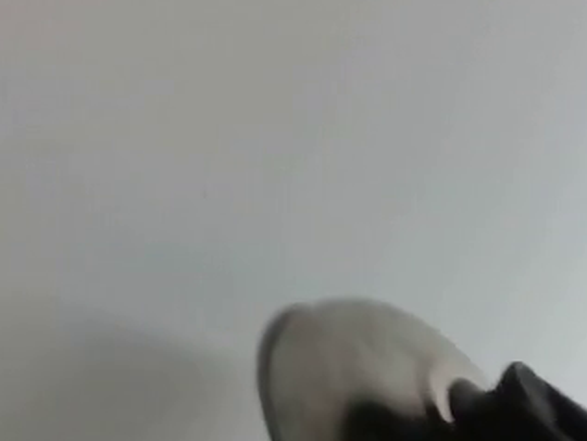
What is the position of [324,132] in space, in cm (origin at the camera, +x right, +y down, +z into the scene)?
(1.8, -5.1, 65.5)

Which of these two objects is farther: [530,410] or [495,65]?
[495,65]

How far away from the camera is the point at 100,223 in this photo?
602mm

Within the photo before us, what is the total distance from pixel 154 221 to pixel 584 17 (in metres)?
0.310

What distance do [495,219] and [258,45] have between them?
240 mm

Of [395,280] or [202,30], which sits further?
[395,280]

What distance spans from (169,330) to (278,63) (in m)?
0.170

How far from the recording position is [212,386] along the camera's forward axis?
0.709m

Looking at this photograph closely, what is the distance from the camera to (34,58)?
54.0cm

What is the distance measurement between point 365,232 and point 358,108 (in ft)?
0.285

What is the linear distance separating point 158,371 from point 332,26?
22.8 cm

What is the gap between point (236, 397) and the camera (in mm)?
729

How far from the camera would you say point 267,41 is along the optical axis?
607 millimetres

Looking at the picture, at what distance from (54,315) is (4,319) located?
1.06 inches

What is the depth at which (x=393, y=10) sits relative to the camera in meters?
0.641

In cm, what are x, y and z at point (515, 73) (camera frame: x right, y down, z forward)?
(14.1, -9.4, 71.1)

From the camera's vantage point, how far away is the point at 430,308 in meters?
0.768

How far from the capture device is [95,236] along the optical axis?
0.604 m

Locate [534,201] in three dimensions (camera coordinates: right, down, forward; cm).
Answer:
(16.8, -1.4, 77.7)

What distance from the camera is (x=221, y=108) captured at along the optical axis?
610mm

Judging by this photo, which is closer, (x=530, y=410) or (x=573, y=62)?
(x=530, y=410)
